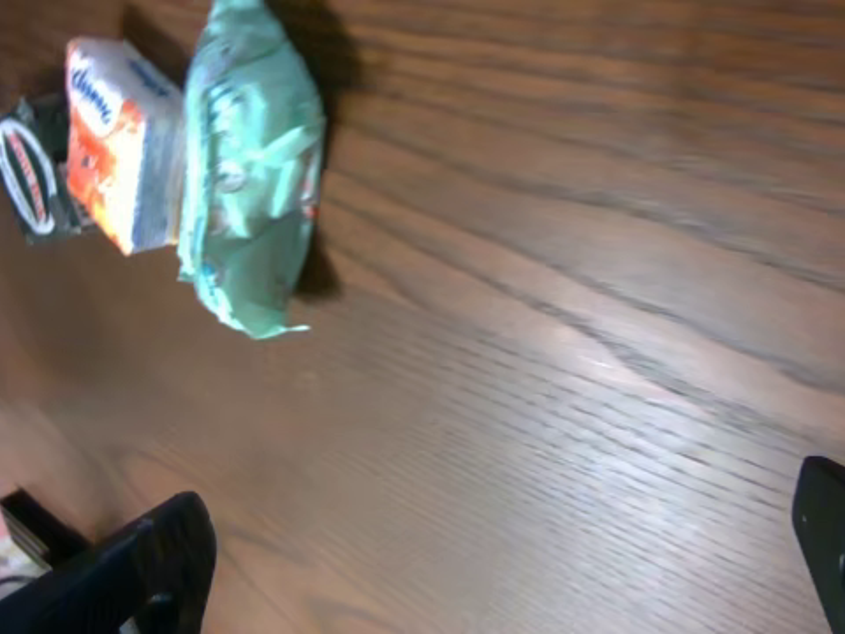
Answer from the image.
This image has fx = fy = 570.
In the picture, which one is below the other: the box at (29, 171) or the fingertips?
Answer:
the fingertips
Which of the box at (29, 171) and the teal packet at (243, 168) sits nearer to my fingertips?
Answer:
the teal packet
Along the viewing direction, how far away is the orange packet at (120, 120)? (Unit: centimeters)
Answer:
approx. 21.5cm
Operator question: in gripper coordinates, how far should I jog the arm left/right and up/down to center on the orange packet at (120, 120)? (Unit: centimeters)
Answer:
left by 13.9cm, then up by 4.9cm
